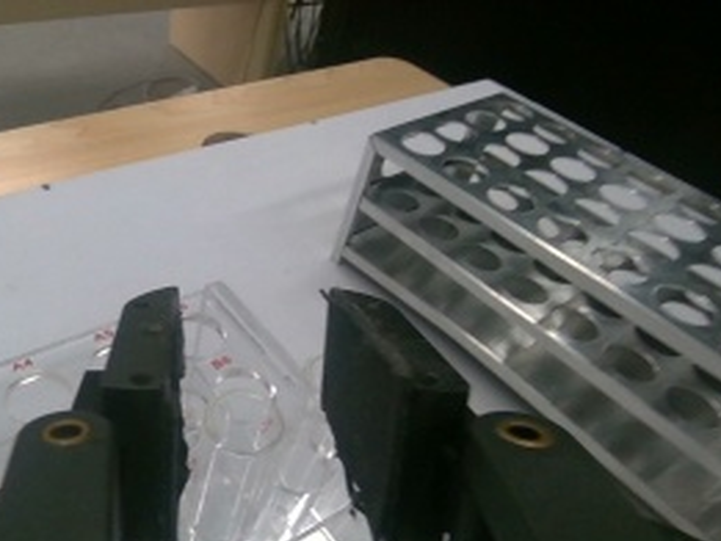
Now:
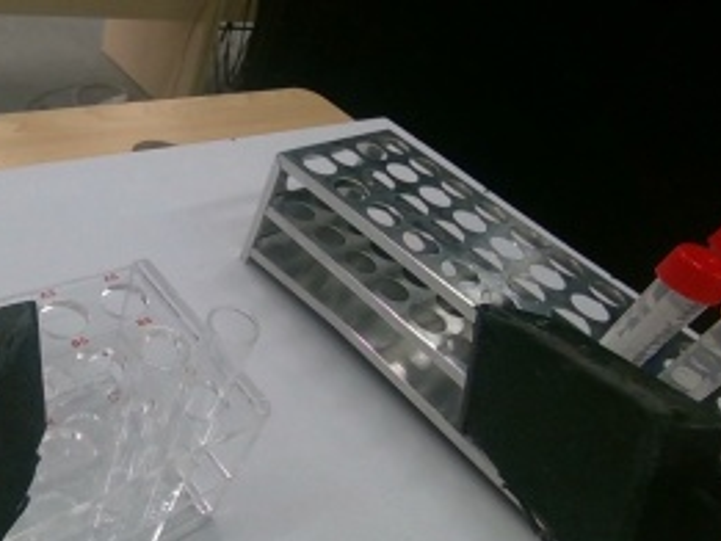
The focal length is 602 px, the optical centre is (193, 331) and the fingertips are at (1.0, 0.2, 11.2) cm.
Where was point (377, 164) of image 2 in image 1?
[492, 135]
